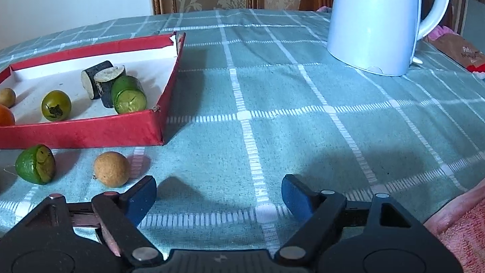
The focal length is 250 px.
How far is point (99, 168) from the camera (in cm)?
15.4
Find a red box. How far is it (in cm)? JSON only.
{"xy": [152, 59], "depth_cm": 33.6}
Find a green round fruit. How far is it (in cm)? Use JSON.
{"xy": [57, 103], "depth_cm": 21.4}
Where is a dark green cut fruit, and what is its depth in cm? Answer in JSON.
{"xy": [127, 95], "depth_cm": 21.6}
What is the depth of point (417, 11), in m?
0.26
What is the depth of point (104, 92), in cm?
23.4
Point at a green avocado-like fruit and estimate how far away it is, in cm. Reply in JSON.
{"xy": [34, 165], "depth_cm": 14.8}
